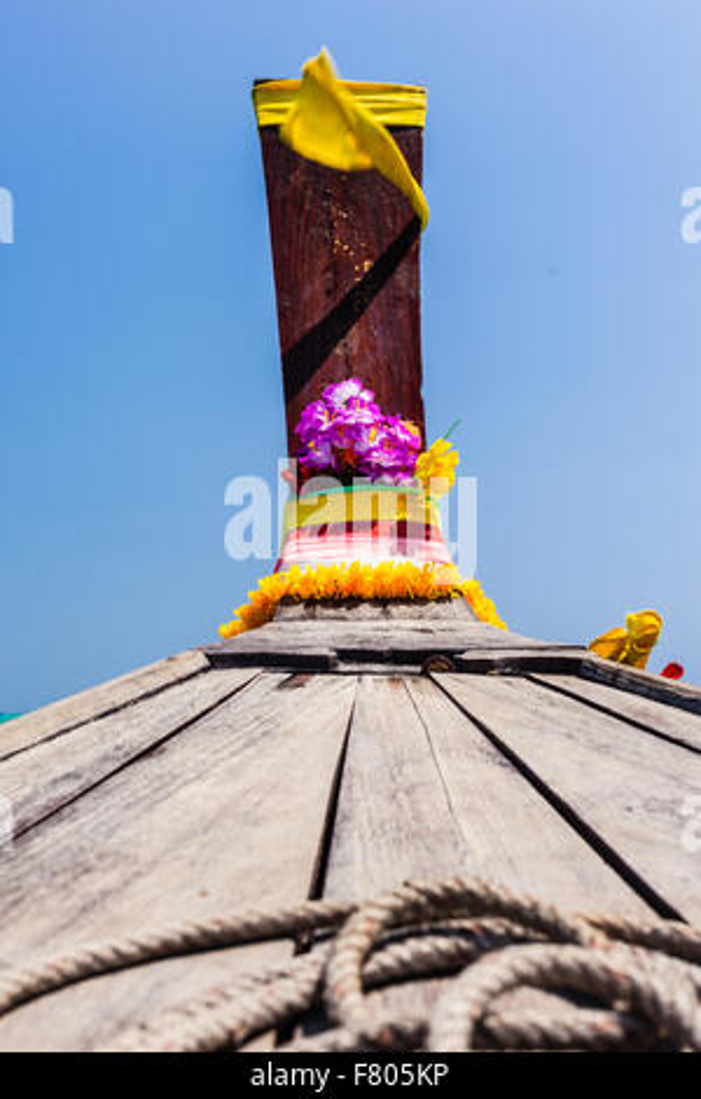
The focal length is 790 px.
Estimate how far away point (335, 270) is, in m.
1.46
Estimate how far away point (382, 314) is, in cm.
145.9
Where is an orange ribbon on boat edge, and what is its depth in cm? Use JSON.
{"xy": [629, 639], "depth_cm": 104.5}
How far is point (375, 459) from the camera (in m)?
1.28
